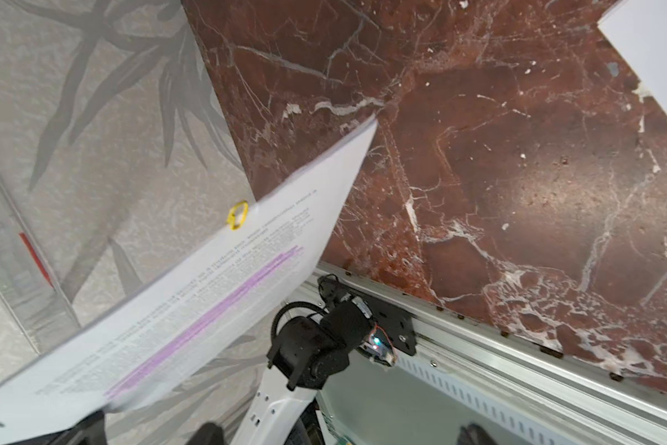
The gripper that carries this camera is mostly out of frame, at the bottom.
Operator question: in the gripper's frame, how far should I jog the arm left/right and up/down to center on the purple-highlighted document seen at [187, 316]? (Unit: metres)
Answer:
0.072 m left, 0.027 m down.
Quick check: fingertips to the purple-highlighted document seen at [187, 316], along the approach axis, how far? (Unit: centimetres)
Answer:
7.7 cm.
